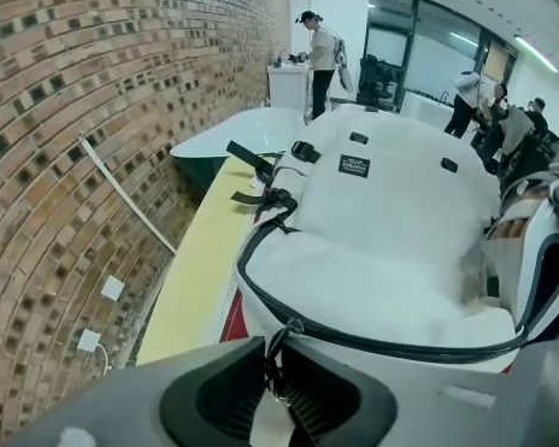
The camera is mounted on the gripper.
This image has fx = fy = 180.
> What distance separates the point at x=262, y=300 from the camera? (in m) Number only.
0.162
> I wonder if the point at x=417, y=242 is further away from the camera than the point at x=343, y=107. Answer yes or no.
No
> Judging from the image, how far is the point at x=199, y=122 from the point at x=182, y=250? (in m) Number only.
1.057
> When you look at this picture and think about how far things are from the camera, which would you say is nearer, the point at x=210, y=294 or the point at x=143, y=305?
point at x=210, y=294
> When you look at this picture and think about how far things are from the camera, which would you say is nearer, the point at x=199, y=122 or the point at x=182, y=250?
point at x=182, y=250
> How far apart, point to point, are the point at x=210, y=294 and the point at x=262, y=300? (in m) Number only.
0.112
